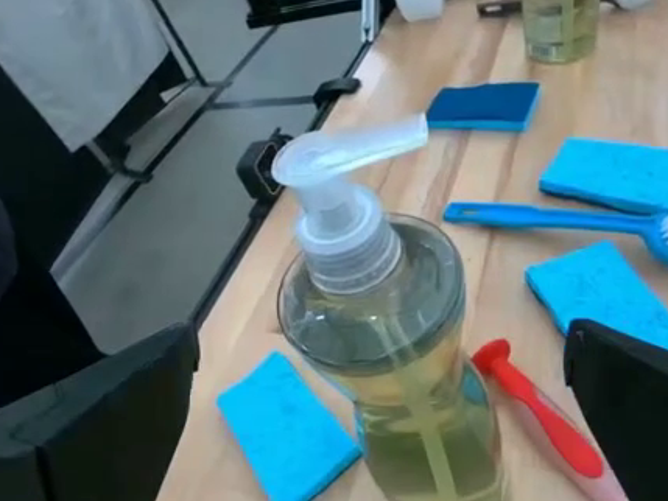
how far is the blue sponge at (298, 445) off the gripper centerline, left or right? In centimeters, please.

3.1 left

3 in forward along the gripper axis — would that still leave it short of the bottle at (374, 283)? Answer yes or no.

No

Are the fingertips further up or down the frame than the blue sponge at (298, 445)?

Up

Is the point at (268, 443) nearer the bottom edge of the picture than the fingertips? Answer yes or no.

Yes

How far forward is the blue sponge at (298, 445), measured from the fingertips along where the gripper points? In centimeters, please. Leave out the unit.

16.8

